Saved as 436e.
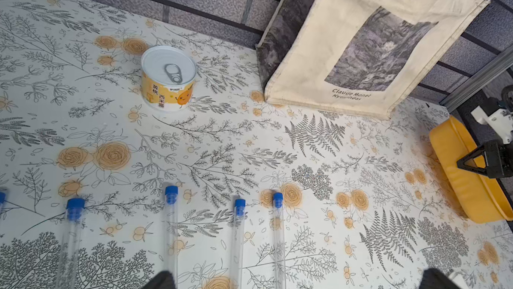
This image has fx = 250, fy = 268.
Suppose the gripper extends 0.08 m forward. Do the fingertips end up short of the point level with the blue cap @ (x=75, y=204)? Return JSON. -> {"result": true}
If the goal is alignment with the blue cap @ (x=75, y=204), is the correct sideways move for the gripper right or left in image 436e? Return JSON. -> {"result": "left"}
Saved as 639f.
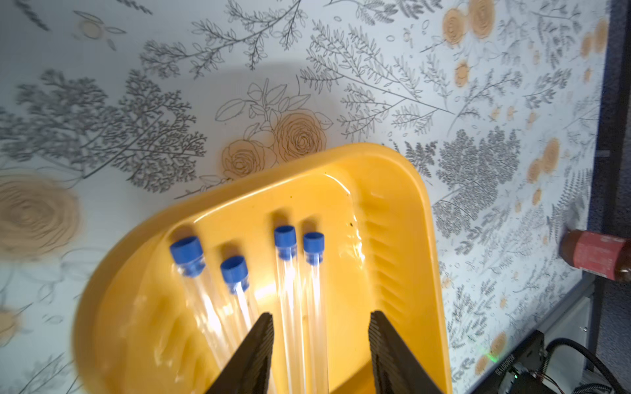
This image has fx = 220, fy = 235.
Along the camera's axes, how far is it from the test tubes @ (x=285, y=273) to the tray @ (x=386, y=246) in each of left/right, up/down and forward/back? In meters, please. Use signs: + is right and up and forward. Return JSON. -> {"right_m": 0.077, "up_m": 0.019, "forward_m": 0.003}
